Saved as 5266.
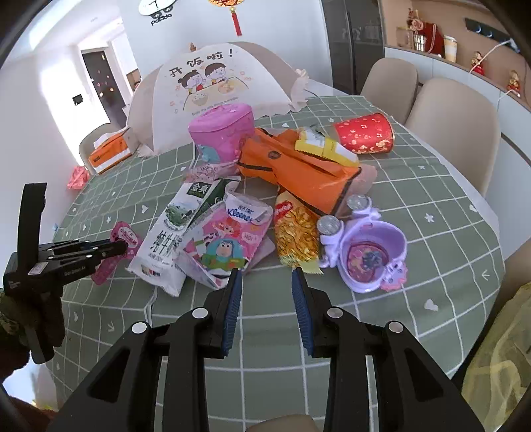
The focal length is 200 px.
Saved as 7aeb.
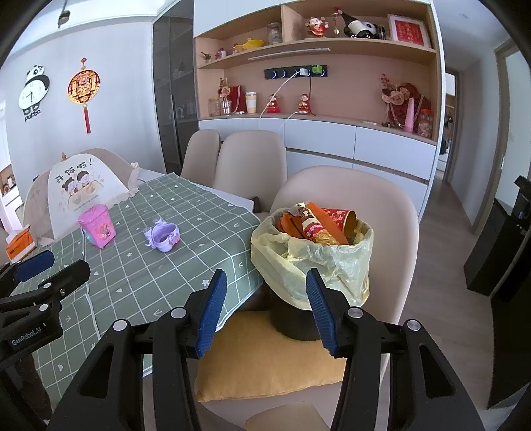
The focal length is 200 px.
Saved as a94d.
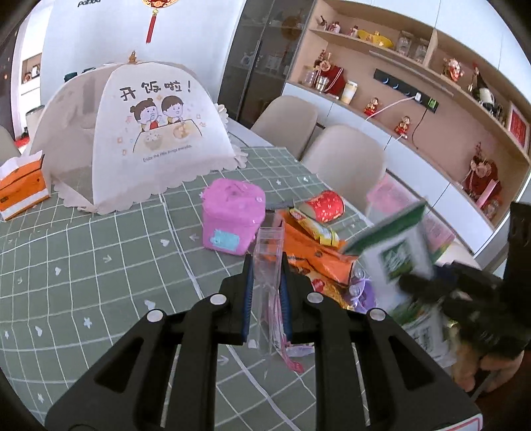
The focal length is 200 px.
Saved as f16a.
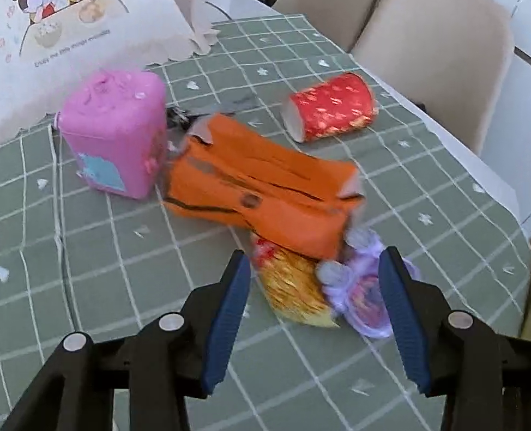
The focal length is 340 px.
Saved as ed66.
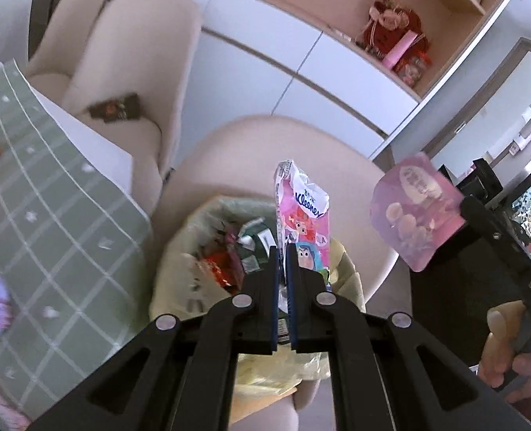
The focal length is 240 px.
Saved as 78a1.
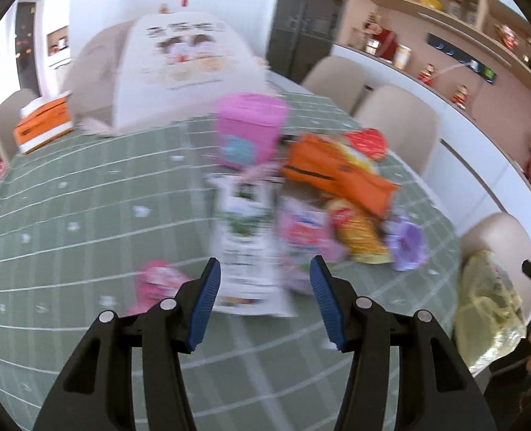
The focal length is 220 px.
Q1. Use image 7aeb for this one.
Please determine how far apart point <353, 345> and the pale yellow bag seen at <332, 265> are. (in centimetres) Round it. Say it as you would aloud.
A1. twenty-five centimetres

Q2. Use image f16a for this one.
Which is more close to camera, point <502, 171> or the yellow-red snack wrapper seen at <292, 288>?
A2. the yellow-red snack wrapper seen at <292, 288>

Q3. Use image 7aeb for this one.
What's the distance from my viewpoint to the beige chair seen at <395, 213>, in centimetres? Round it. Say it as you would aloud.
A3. forty-one centimetres

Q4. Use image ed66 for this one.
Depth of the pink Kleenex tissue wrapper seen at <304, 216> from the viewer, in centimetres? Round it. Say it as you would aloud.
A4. seventeen centimetres

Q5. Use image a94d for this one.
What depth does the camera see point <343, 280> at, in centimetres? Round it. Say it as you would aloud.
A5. twenty-eight centimetres

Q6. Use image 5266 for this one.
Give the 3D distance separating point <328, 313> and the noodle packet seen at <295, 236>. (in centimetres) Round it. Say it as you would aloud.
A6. ten centimetres

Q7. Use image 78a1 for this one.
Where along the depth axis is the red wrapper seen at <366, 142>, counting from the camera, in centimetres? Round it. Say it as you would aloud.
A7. thirty-three centimetres

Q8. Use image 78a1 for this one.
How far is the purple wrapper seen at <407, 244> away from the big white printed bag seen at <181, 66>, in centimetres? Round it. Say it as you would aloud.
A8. fifty centimetres

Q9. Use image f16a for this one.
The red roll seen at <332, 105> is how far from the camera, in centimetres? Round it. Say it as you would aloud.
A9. thirty-two centimetres

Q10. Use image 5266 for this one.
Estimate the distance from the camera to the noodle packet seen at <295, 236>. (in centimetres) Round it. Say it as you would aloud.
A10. seventeen centimetres

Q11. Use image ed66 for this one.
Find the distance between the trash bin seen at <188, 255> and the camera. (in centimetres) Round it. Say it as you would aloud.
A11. twenty-two centimetres

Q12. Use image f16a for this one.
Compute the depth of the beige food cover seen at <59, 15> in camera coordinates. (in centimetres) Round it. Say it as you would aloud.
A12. thirty-three centimetres

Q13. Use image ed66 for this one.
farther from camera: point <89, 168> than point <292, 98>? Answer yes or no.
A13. no

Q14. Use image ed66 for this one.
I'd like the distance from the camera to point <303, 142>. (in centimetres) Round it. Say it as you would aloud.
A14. twenty-nine centimetres

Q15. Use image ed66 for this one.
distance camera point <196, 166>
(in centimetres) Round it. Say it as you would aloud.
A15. twenty-seven centimetres

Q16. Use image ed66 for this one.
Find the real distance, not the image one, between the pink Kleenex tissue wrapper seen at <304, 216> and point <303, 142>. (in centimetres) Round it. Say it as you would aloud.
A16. fifteen centimetres

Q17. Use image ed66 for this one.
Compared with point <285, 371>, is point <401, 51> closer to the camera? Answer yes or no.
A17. no

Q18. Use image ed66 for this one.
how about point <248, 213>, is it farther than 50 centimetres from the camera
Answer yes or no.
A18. no

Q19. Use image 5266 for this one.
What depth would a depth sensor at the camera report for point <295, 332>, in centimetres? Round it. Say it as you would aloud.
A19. fifteen centimetres

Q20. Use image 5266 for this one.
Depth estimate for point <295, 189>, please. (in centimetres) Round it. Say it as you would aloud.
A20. nineteen centimetres

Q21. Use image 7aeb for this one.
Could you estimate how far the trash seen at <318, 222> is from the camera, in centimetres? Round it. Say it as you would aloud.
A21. thirty-eight centimetres

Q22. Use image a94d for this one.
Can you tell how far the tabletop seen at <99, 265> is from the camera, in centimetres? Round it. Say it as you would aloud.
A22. twenty-two centimetres

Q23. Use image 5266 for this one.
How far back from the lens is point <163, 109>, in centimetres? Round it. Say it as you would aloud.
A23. forty-one centimetres

